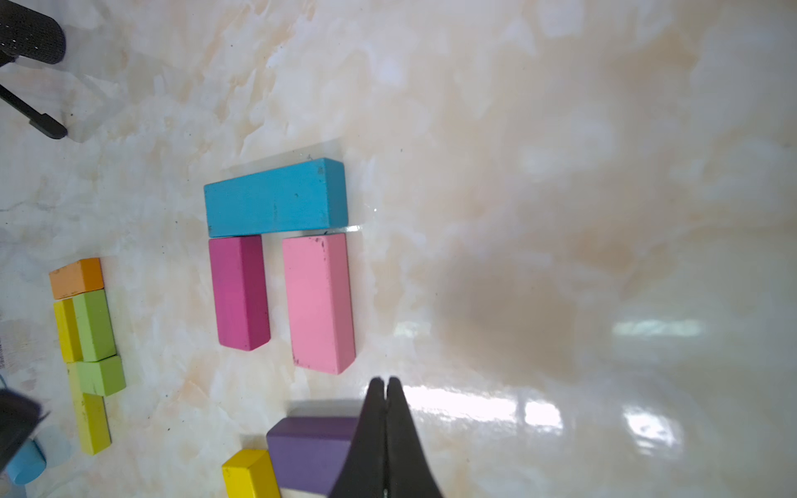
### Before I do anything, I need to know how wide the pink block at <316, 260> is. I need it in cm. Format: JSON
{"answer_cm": 3.0}

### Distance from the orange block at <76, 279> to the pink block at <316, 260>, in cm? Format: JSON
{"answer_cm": 29.5}

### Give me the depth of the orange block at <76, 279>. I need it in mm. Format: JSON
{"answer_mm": 260}

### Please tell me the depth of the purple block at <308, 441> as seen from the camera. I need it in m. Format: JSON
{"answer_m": 0.140}

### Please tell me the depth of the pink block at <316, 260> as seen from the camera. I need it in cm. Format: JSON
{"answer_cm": 12.5}

